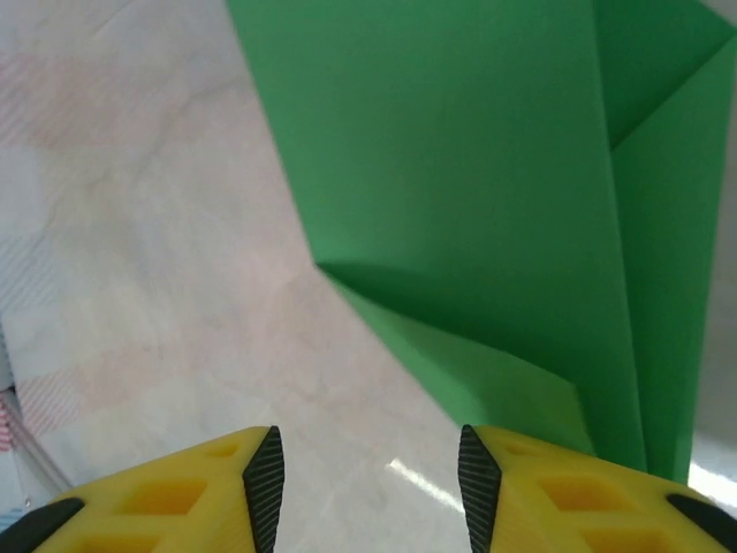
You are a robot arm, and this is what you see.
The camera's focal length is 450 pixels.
[request] Compute the depth of the paper @ x=461, y=173 in camera coordinates.
[reply] Approx. 10.5 cm.
[request] Depth reading at point x=25, y=289?
[reply] Approx. 34.9 cm.
[request] I want the one farther from the camera, point x=624, y=415 or point x=149, y=221.
[reply] Point x=149, y=221.
[request] Is point x=53, y=475 less than 24 cm from the camera? Yes or no?
[reply] No.
